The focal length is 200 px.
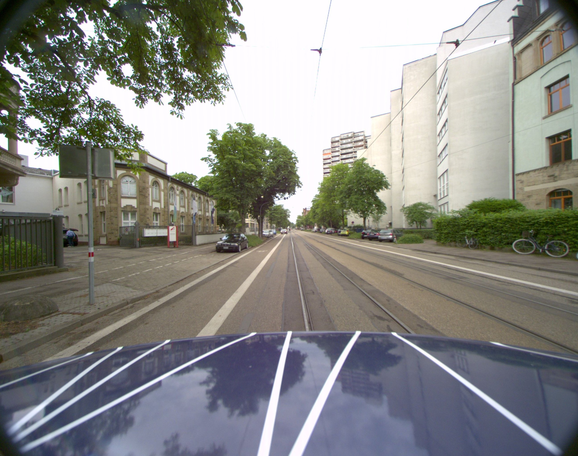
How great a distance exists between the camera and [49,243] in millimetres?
7729

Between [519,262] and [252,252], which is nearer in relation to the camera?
[519,262]

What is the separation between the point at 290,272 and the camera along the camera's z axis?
7785 millimetres

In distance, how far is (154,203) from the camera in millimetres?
22117

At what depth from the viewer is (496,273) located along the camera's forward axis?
7.20m

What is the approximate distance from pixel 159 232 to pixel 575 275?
24.0 meters

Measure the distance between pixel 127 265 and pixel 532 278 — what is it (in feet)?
52.0

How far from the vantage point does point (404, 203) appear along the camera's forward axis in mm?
35098

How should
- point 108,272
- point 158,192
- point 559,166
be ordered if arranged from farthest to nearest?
point 158,192 > point 559,166 > point 108,272

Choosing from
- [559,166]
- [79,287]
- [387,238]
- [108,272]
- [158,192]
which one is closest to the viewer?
[79,287]

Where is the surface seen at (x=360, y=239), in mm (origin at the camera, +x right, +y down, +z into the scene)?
(9906, 1220, 28627)

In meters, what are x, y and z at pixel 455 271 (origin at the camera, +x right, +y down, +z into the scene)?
(6.20, 1.54, 7.62)

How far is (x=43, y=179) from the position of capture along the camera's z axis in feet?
84.7

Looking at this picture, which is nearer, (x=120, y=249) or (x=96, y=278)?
(x=96, y=278)

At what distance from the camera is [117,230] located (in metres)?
19.3

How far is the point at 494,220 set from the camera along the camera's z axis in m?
11.3

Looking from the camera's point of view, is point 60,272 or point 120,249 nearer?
point 60,272

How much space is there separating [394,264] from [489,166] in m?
21.4

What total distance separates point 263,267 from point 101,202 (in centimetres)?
2135

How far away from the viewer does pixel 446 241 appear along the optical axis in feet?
49.4

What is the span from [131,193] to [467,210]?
94.5 ft

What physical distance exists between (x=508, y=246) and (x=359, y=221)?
5310 centimetres

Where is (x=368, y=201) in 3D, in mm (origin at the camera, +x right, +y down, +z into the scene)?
(11050, -4037, 28698)
